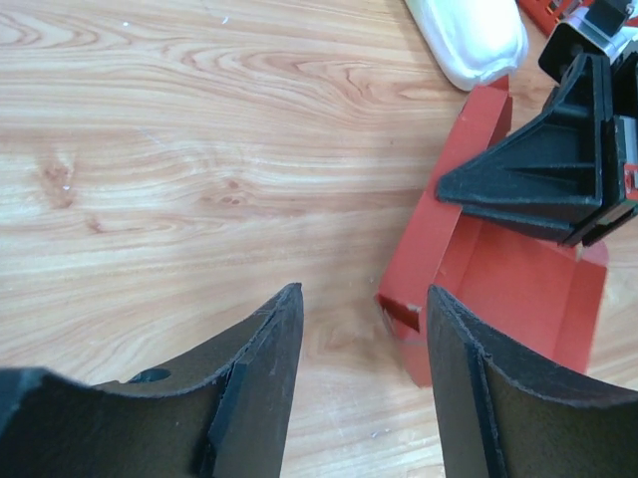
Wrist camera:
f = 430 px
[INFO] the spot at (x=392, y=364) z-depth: 10 inches.
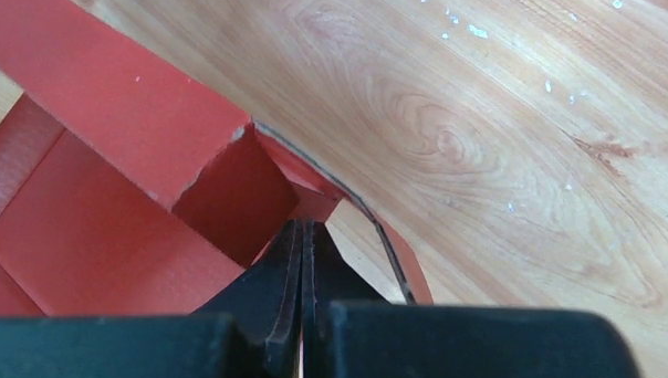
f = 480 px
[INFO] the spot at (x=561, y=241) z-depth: 9 inches.
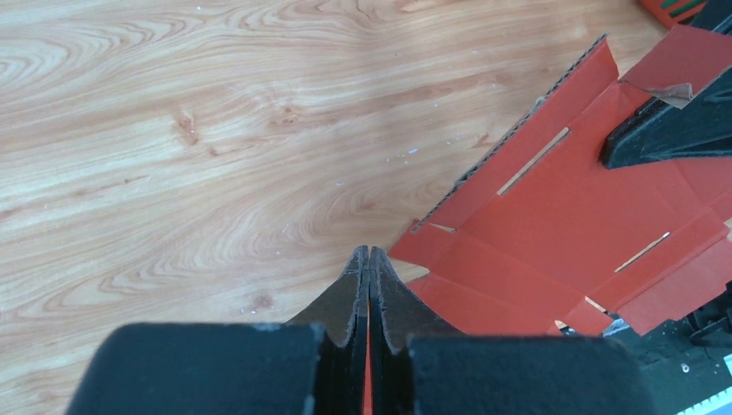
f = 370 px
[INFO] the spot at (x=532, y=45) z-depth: 16 inches.
